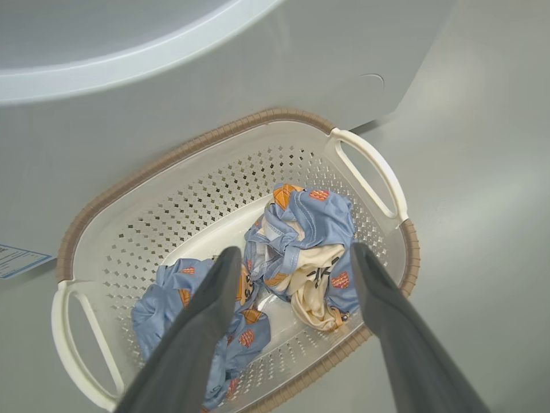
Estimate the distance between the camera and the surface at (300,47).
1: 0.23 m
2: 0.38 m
1
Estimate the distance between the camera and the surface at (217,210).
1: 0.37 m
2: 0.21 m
1
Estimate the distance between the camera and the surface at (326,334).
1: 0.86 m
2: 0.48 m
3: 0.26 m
3
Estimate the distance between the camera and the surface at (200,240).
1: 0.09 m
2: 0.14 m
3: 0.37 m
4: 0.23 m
3
